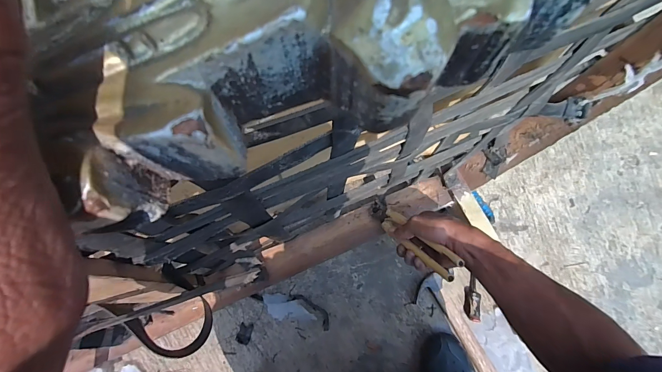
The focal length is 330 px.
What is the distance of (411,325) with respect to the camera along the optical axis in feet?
2.124

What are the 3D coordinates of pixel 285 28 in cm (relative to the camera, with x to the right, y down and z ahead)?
(-0.8, -2.8, 5.8)

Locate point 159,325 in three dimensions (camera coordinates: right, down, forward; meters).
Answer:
(-0.309, 0.250, 0.597)

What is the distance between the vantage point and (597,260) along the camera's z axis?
0.666 meters

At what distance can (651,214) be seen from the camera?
69.0cm

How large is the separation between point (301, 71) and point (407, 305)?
0.661 metres

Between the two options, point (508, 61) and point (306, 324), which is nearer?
point (508, 61)

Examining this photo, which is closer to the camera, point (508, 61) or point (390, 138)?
point (508, 61)

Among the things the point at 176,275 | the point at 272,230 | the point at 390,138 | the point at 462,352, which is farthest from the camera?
the point at 462,352

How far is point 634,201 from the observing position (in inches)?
27.62

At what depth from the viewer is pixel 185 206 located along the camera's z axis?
0.291 meters

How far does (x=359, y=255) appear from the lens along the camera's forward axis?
0.689 meters

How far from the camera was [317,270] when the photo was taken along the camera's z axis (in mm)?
678

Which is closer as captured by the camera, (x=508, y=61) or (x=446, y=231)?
(x=508, y=61)

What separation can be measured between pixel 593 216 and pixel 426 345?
44.2cm

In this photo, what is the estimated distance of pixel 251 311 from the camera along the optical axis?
25.77 inches

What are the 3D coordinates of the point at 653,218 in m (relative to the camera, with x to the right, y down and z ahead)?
(0.667, 0.067, 0.687)

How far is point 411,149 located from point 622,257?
57.9 centimetres

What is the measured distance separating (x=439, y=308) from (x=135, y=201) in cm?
67.7

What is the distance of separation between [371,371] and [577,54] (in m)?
0.591

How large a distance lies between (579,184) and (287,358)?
2.318 ft

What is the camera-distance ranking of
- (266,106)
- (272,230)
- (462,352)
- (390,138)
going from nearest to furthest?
1. (266,106)
2. (390,138)
3. (272,230)
4. (462,352)

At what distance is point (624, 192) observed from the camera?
707mm
